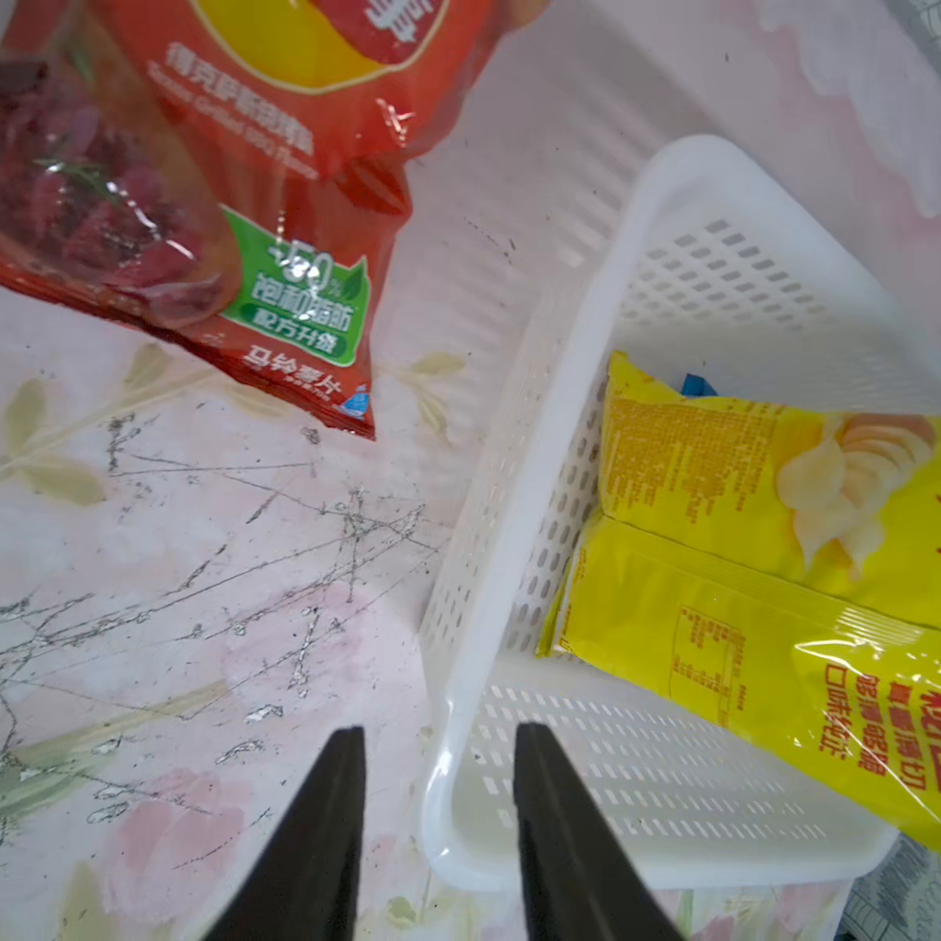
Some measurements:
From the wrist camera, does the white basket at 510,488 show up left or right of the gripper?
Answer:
right
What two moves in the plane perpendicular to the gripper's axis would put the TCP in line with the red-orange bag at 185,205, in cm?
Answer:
left 7.6 cm; up 8.0 cm
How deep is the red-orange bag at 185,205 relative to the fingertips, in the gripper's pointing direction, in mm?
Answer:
109 mm
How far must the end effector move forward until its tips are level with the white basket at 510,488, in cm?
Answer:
9.0 cm
